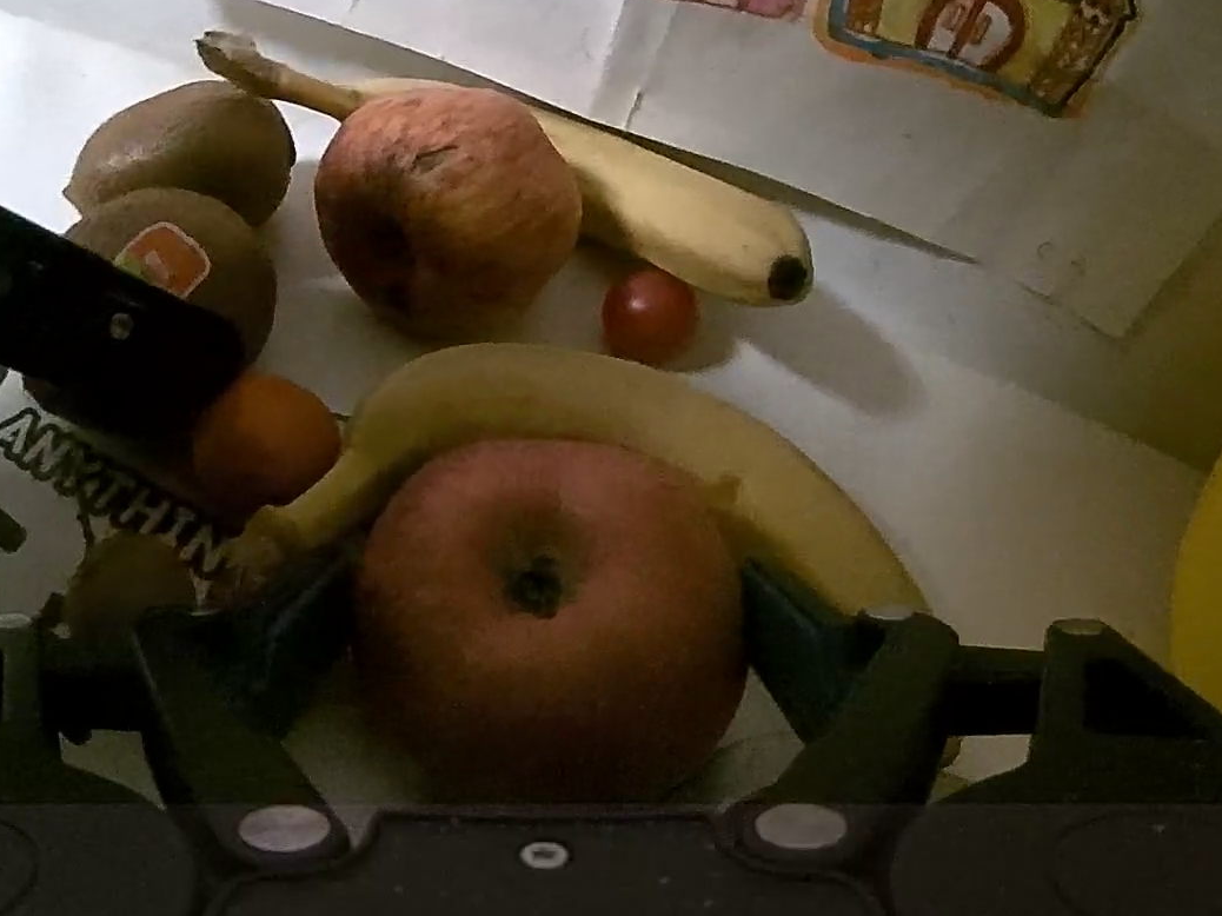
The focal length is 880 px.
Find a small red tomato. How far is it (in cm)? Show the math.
Position in the image: (649, 313)
Edge pixels: (602, 304), (696, 326)
Size in pixels = sqrt((696 - 602)^2 + (326 - 304)^2) = 97 px
Physical size ≈ 2.6 cm
Depth = focal length * physical size / size in pixels = 880 * 2.6 / 97 = 23.6 cm
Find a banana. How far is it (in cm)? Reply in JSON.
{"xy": [714, 234], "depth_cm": 21.1}
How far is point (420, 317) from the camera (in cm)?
22.3
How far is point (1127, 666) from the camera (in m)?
0.073
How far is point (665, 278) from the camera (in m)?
0.236
